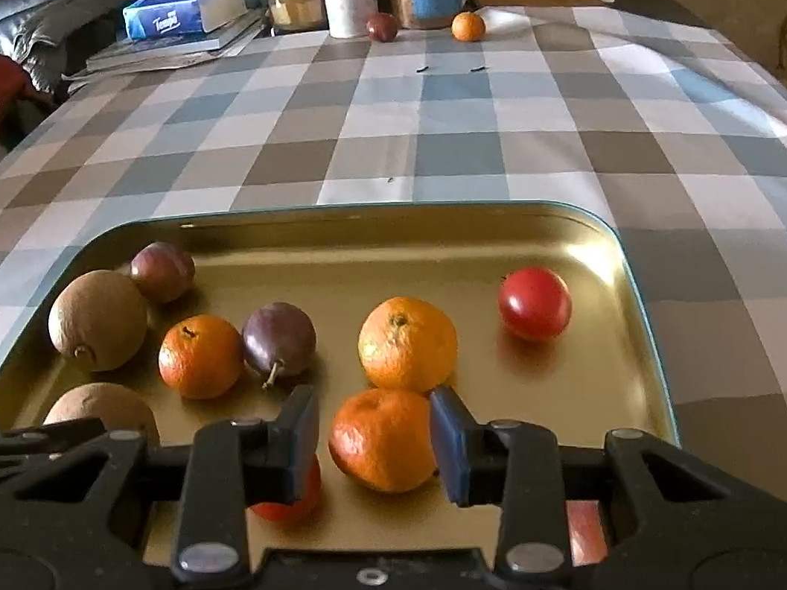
Operator: If someone pokes the right side of the tangerine located at (380, 442) from the camera's perspective, does it slide farther or closer with respect to the red tomato located at (532, 300)?
Robot: farther
Operator: If a robot mixed up left and right and fetched what it thought was the left one of the red tomato located at (532, 300) and the tangerine located at (380, 442) in this image, which would it bring, the tangerine located at (380, 442) or the red tomato located at (532, 300)?
Robot: the red tomato
